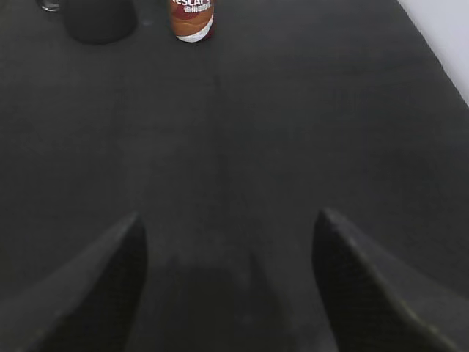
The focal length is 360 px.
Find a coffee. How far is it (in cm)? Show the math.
Location: (192, 19)
Edges: (171, 21), (212, 21)
Apparent size = 212 - 171 = 41 px
Physical size ≈ 4.0 cm
Distance from the camera = focal length * physical size / apparent size = 360 * 4.0 / 41 = 35.1 cm
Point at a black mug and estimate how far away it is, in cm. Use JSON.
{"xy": [99, 19], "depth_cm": 34.4}
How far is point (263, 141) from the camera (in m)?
0.297
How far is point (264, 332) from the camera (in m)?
0.212
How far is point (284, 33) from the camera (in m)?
0.384
